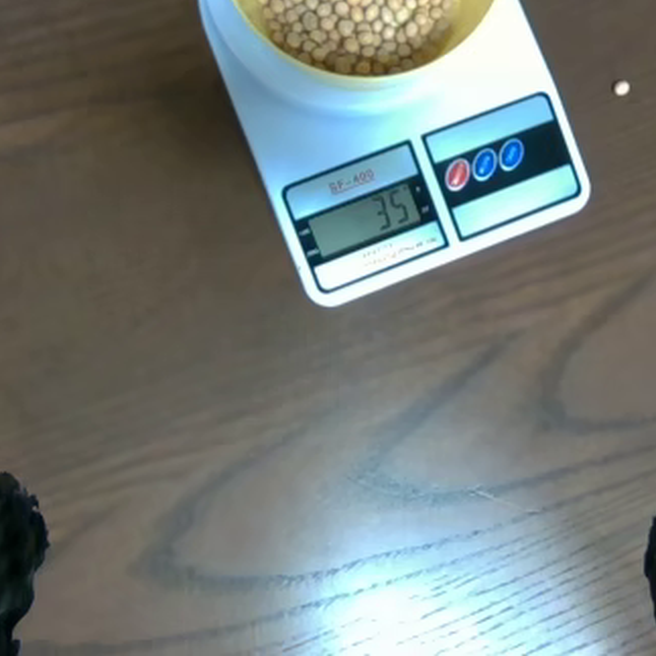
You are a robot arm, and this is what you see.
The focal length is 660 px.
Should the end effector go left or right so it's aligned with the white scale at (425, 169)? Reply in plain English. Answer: The white scale is positioned to the gripper's right.
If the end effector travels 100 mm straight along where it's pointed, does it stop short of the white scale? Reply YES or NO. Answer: YES
